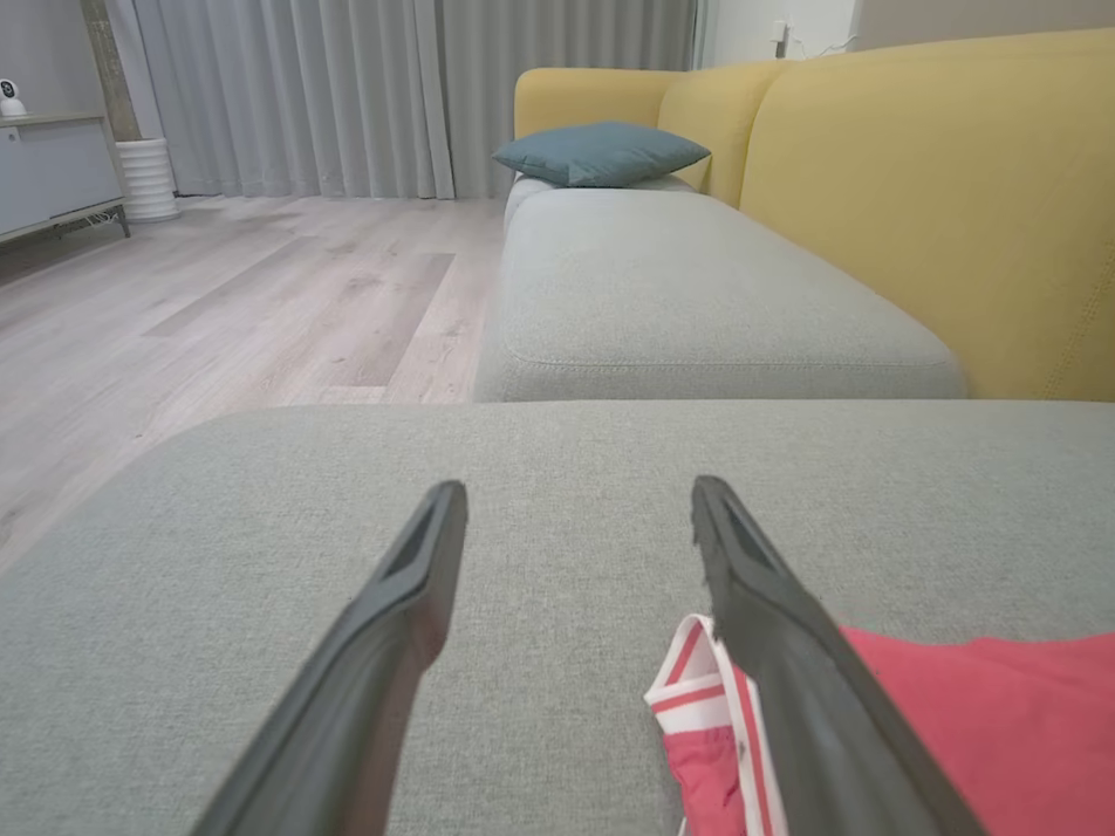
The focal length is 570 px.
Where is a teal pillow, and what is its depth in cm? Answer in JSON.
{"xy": [601, 152], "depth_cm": 155.8}
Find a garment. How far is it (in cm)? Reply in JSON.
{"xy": [1057, 737], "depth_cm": 15.8}
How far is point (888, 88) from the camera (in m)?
0.888
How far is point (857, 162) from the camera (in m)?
0.948
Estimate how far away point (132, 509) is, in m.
0.329
